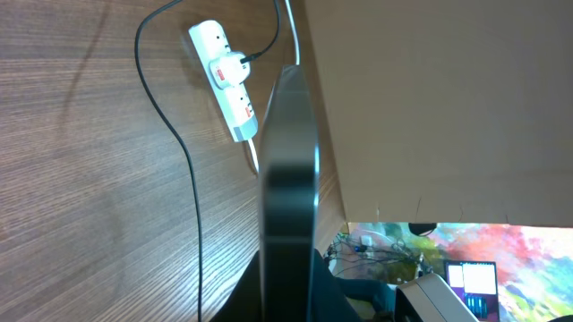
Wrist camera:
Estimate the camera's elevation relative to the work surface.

36.5 centimeters

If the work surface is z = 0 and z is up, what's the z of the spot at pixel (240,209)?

0.0 centimeters

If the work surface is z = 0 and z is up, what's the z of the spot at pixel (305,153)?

33.9 centimeters

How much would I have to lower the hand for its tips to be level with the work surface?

31.1 centimeters

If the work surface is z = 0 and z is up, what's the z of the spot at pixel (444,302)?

35.0 centimeters

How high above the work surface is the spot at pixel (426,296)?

34.2 centimeters

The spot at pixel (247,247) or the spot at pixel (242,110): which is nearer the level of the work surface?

The spot at pixel (247,247)

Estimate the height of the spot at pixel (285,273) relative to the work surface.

33.1 centimeters

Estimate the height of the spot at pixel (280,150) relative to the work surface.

33.5 centimeters

